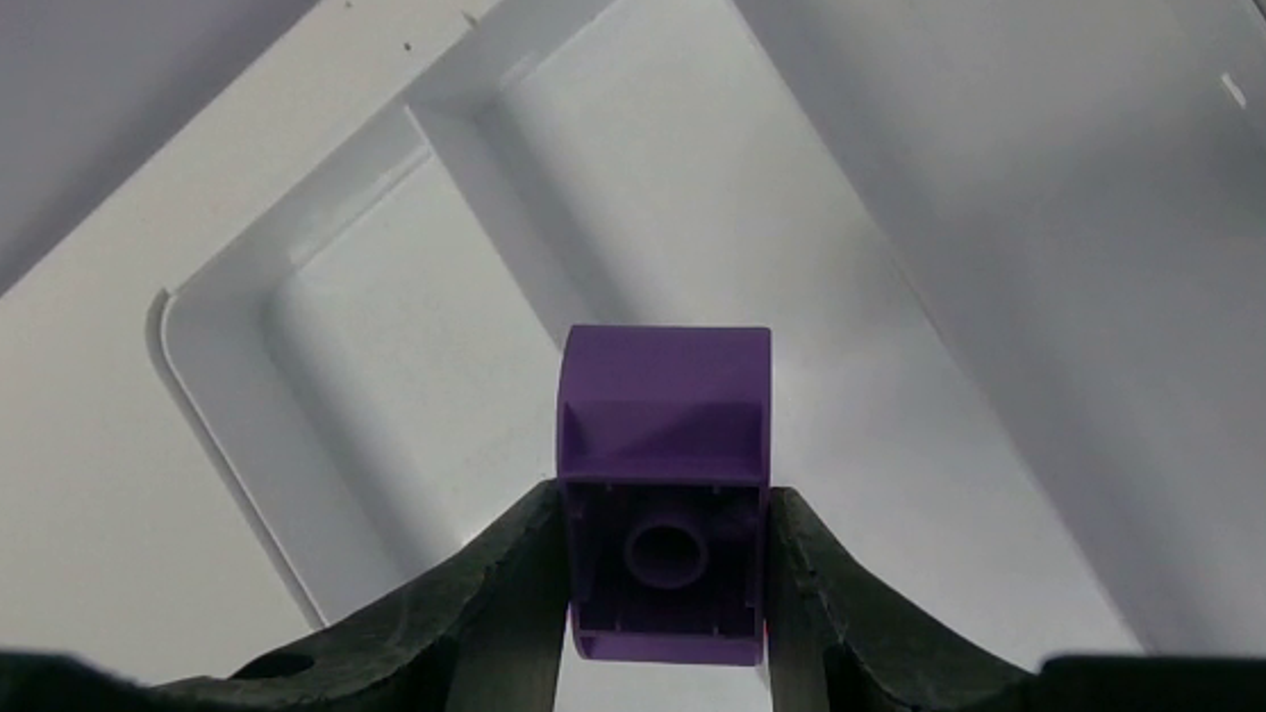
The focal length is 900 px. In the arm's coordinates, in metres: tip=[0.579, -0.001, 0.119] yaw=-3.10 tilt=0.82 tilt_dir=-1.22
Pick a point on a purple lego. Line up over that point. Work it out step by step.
Purple lego: pixel (664, 487)
Where the gripper would land: (668, 506)
Error right in the picture ≈ 0.004 m
Error up in the picture ≈ 0.006 m
Picture right, in the arm's axes = (cos(yaw), sin(yaw)) = (cos(-3.10), sin(-3.10)) = (-0.999, -0.042)
Picture up, in the arm's axes = (-sin(yaw), cos(yaw)) = (0.042, -0.999)
Move = error right · picture right + error up · picture up = 0.004 · (-0.999, -0.042) + 0.006 · (0.042, -0.999) = (-0.004, -0.006) m
New position = tip + move = (0.579, -0.001) + (-0.004, -0.006) = (0.575, -0.007) m
Length of the move = √((-0.004)² + (-0.006)²) = 0.007 m
Lined up to begin with (within 0.02 m)? 0.007 < 0.02, so yes
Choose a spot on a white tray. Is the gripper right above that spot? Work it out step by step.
White tray: pixel (223, 305)
Where the gripper would land: (668, 506)
Error right in the picture ≈ -0.165 m
Error up in the picture ≈ 0.033 m
Picture right, in the arm's axes = (cos(yaw), sin(yaw)) = (cos(-3.10), sin(-3.10)) = (-0.999, -0.042)
Picture up, in the arm's axes = (-sin(yaw), cos(yaw)) = (0.042, -0.999)
Move = error right · picture right + error up · picture up = -0.165 · (-0.999, -0.042) + 0.033 · (0.042, -0.999) = (0.166, -0.026) m
New position = tip + move = (0.579, -0.001) + (0.166, -0.026) = (0.745, -0.027) m
Length of the move = √(0.166² + (-0.026)²) = 0.168 m
Lined up (within 0.02 m)? 0.168 ≥ 0.02, so no
